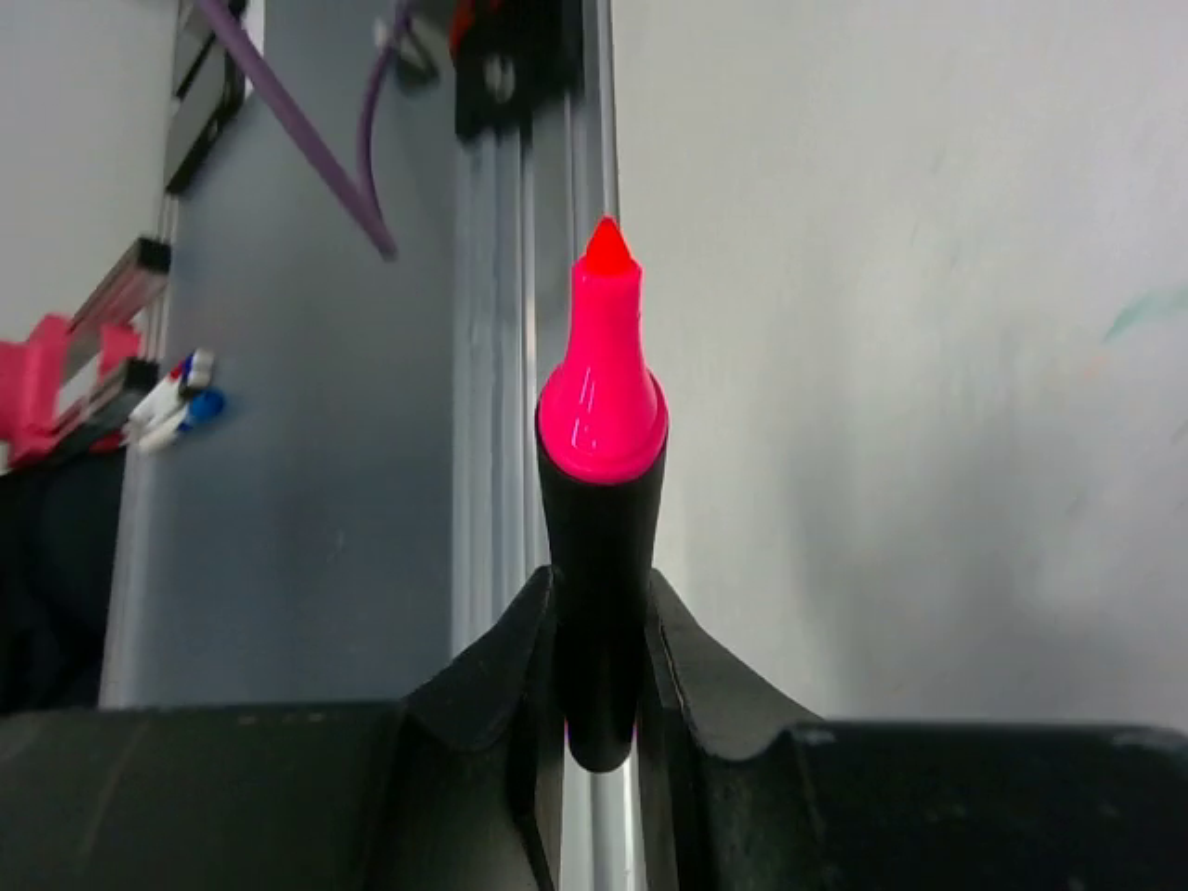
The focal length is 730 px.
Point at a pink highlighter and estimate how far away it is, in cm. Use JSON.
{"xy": [600, 413], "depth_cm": 8.3}
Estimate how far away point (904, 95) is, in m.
0.186
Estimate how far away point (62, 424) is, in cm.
63.8
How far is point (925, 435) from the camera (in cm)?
17.2
